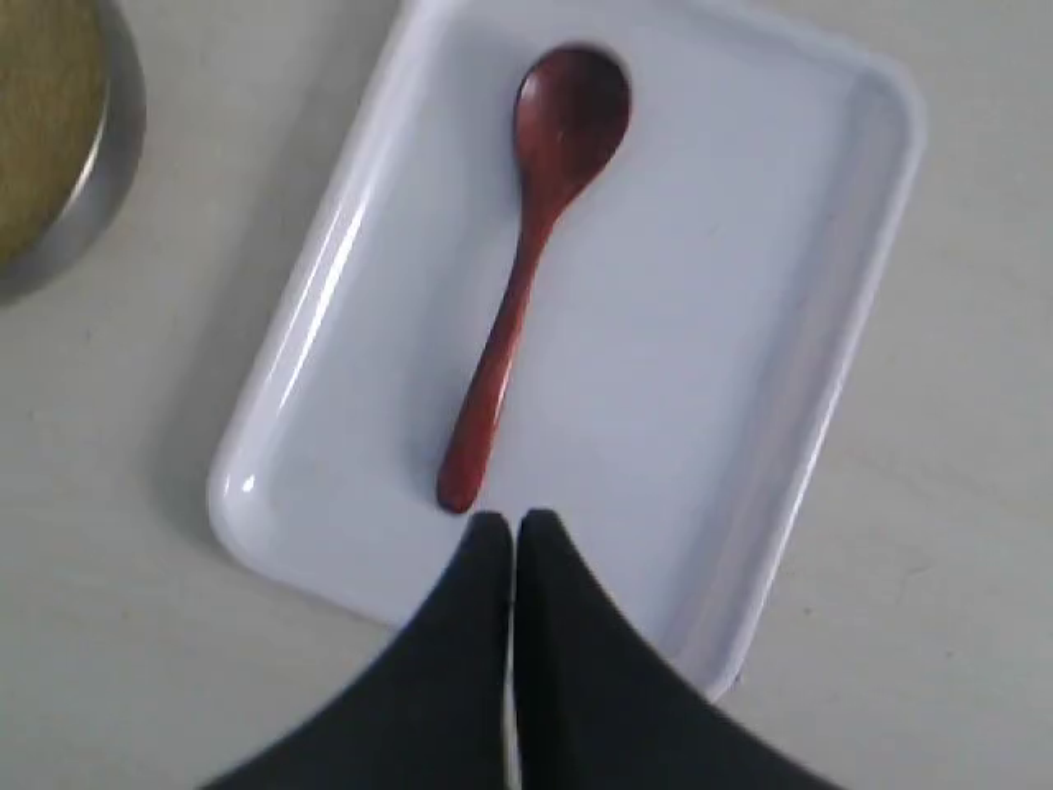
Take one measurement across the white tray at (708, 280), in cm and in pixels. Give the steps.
Real size ≈ 20.2 cm
Opposite edges: (315, 225), (830, 409)
Size in the image = √((830 - 315)² + (409 - 225)²) = 547 px
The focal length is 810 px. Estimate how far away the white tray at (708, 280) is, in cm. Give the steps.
Depth = focal length × real size / size in the image = 810 × 20.2 / 547 = 29.9 cm
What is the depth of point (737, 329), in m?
0.309
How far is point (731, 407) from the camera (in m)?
0.306
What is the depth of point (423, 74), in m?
0.309
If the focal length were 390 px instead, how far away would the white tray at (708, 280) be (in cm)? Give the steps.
Depth = focal length × real size / size in the image = 390 × 20.2 / 547 = 14.4 cm
